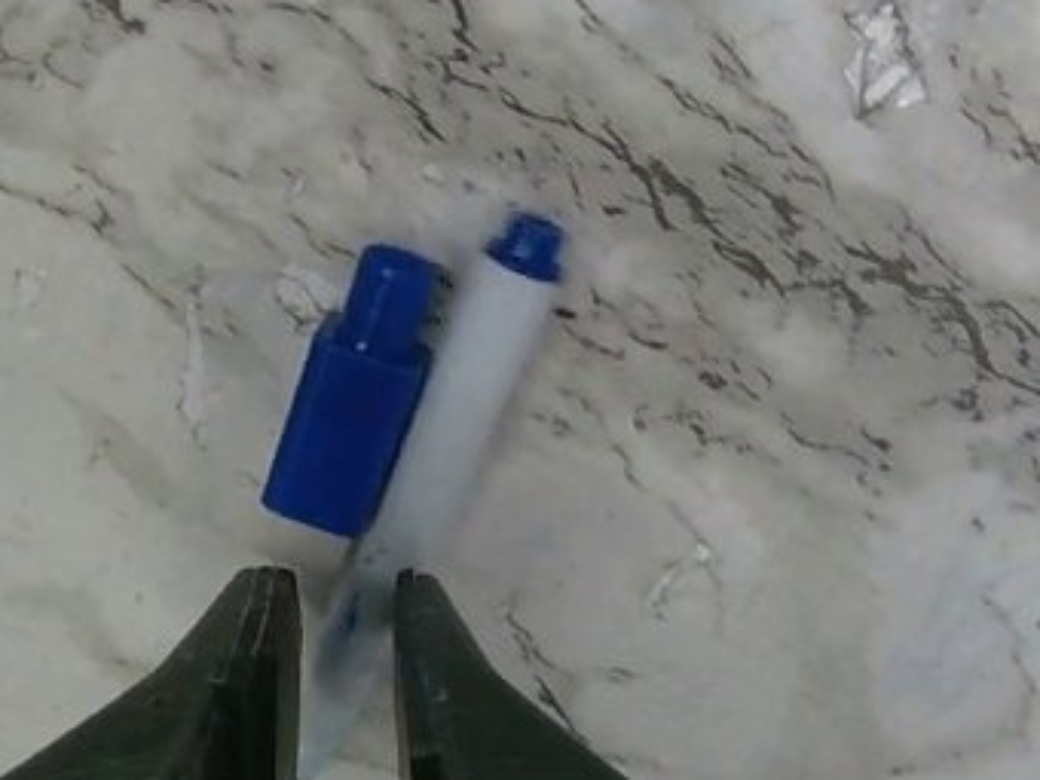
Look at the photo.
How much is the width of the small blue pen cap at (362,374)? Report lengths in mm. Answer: 14 millimetres
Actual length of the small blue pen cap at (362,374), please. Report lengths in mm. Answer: 35 millimetres
